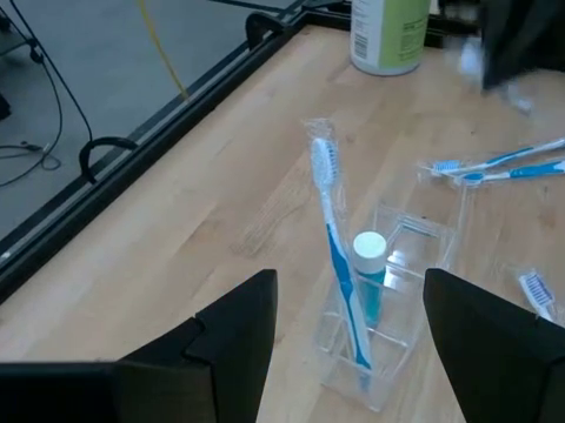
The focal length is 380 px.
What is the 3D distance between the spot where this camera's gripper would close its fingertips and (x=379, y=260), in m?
0.15

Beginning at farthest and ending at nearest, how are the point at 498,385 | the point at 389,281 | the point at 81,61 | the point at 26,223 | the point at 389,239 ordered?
the point at 81,61, the point at 26,223, the point at 389,239, the point at 389,281, the point at 498,385

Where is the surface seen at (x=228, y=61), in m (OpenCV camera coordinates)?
(-0.313, -0.892, 2.303)

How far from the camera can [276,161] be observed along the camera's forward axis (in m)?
0.46

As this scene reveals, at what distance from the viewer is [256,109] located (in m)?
0.53

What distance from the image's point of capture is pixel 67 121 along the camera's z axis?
2.09 metres

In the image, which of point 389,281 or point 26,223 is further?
point 26,223

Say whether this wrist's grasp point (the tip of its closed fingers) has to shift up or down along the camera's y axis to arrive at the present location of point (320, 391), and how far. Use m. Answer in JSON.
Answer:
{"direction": "down", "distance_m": 0.119}

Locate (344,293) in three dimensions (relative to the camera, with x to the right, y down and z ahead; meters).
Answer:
(0.043, 0.057, 0.261)

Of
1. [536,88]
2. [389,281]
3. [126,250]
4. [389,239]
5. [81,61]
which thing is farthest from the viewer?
[81,61]

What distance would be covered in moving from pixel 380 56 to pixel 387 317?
37.8 cm

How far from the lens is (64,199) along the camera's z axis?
171.3cm

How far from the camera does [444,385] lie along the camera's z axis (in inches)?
11.01

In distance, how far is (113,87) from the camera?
7.394 feet

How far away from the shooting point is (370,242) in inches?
10.10

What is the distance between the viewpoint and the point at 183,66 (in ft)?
7.62

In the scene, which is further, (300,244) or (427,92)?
(427,92)

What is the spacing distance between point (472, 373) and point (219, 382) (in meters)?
0.05

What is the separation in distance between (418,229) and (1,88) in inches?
109.19

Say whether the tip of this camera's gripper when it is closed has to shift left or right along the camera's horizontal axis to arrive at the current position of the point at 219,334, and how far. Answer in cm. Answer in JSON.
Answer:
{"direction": "left", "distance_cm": 3.0}

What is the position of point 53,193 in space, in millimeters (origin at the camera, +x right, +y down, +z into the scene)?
(-998, -80, 1748)

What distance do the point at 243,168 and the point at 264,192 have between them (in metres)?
0.05

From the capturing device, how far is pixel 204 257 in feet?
1.26

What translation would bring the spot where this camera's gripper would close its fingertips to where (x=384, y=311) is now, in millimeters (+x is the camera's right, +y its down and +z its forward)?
(69, 67, 216)

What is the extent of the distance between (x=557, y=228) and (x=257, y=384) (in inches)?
15.21

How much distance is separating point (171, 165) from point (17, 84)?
2496 millimetres

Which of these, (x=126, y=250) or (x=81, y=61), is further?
(x=81, y=61)
